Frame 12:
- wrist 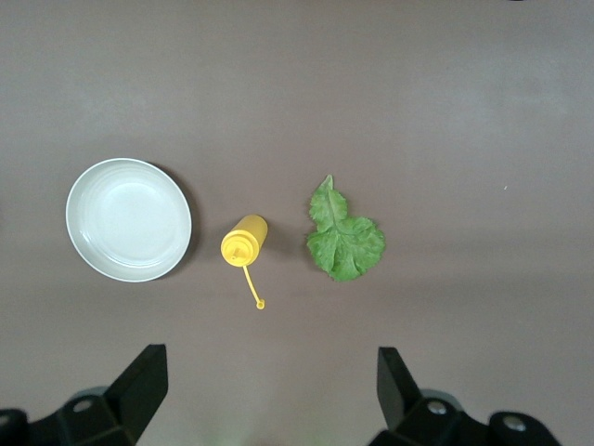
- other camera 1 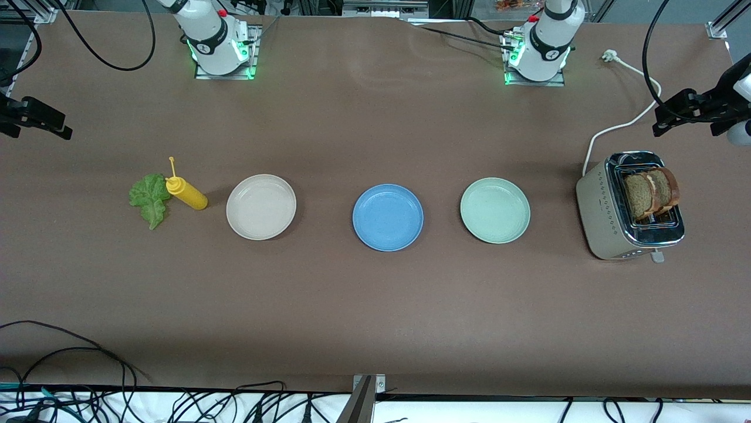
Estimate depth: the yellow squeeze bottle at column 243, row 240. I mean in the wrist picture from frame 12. 43.6 centimeters.
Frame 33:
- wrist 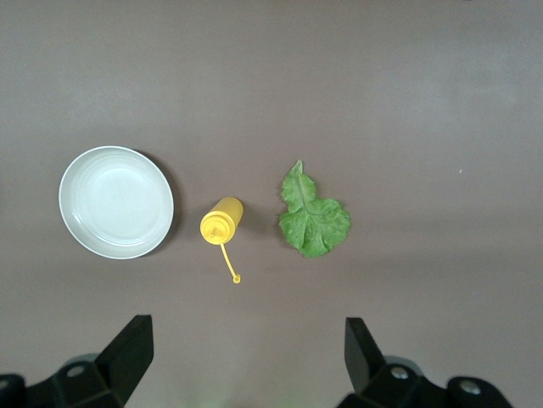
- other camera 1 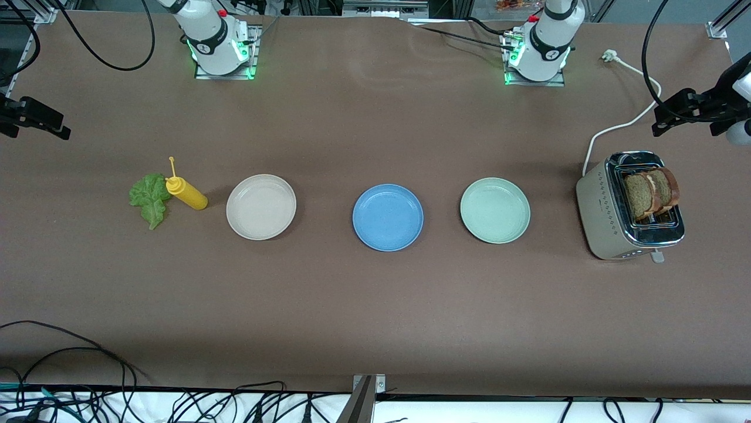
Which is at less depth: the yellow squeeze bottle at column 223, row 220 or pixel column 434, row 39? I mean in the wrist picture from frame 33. The yellow squeeze bottle at column 223, row 220.
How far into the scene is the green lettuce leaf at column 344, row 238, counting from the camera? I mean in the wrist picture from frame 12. 57.2 centimeters.
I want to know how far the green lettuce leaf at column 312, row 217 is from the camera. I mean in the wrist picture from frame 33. 57.2 centimeters.
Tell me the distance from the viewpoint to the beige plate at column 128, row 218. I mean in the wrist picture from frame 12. 58.0 centimeters.
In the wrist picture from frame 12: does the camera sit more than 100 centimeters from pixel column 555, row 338 No.
